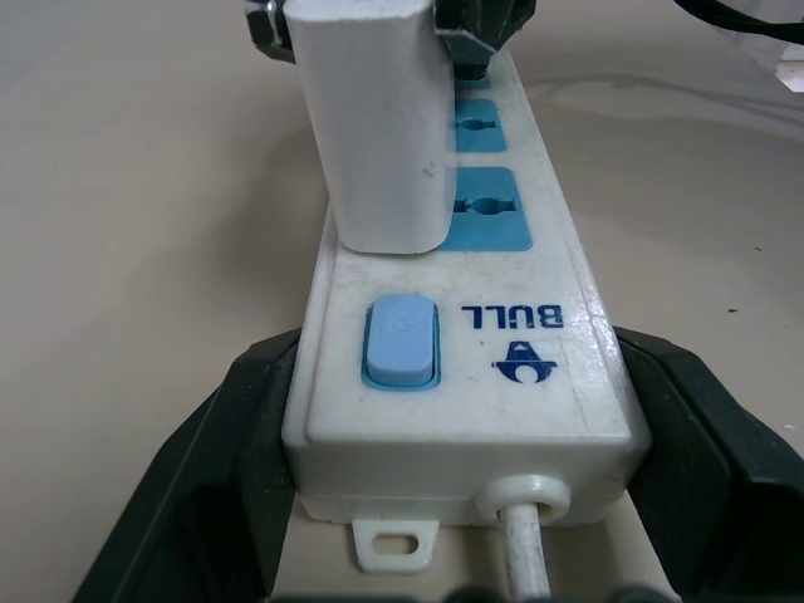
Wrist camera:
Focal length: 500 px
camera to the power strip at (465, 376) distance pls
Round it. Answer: 8 cm
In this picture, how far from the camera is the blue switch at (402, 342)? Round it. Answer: 8 cm
